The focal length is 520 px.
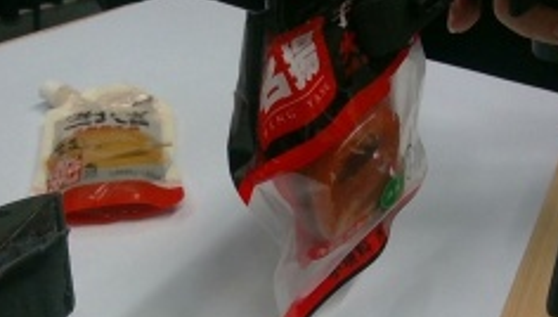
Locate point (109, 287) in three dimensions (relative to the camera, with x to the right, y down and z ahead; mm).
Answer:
(-88, 67, 260)

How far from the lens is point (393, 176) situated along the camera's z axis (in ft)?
0.78

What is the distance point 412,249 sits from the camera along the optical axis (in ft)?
1.00

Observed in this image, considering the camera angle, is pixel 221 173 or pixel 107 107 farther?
pixel 107 107

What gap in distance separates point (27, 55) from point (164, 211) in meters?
0.28

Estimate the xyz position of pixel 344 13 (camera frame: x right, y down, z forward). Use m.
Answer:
(0.022, -0.049, 0.180)

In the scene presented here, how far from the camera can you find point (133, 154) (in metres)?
0.33

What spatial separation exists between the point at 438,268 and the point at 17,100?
349mm

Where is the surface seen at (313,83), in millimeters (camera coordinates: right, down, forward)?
(12, -25, 178)

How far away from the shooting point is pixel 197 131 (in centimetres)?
40.2

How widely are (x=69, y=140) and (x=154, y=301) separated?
0.15 m

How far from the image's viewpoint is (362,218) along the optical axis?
0.23m

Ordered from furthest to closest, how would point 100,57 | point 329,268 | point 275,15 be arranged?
point 100,57 → point 329,268 → point 275,15

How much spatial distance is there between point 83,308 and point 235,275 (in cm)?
7.9

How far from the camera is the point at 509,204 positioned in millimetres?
354

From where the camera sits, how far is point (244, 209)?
0.32 metres

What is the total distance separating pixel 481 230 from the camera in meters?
0.33

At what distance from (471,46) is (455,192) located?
0.77m

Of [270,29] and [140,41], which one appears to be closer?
[270,29]

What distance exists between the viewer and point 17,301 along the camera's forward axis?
0.07m

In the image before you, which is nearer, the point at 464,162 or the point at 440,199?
the point at 440,199

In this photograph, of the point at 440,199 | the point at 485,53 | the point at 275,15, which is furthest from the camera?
the point at 485,53

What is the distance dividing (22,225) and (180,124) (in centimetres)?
33.7
